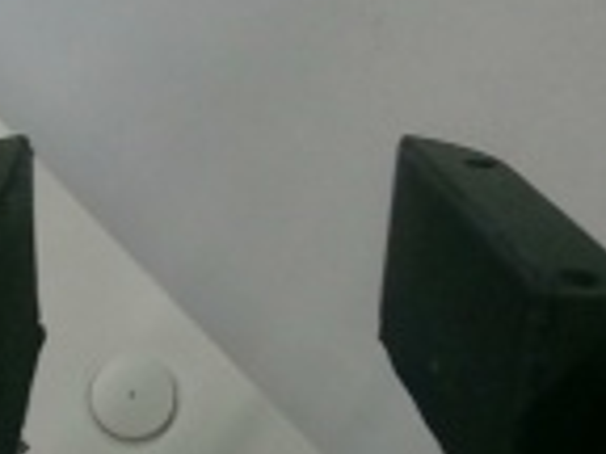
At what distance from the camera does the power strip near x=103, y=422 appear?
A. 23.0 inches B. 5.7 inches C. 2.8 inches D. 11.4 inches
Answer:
B. 5.7 inches
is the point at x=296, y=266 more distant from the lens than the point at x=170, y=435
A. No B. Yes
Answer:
B. Yes
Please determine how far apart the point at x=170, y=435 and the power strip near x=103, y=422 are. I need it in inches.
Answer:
0.4 inches
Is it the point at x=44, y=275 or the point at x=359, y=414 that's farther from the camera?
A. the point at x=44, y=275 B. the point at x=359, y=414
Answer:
B. the point at x=359, y=414
